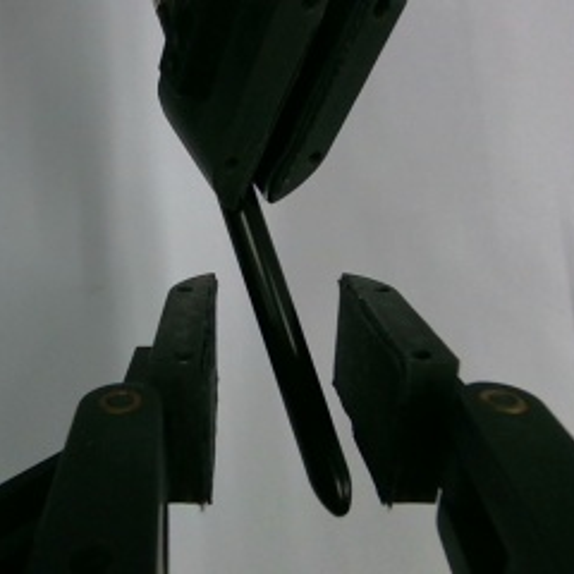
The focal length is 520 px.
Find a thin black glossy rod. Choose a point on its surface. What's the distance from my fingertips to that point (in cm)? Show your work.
Where the fingertips would meet: pixel (274, 326), depth: about 11.2 cm
Thin black glossy rod: pixel (247, 223), depth: about 9.9 cm
Forward = object depth - fingertip depth = 9.9 - 11.2 = -1.3 cm
Right of the fingertips: about -0.6 cm
Down from the fingertips: about -2.1 cm
Straight-line distance = sqrt(forward^2 + right^2 + down^2) = sqrt((-1.3)^2 + (-0.6)^2 + (-2.1)^2) = 2.5 cm
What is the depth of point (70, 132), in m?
0.163
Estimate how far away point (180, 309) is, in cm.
9.0
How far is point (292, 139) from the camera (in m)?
0.090
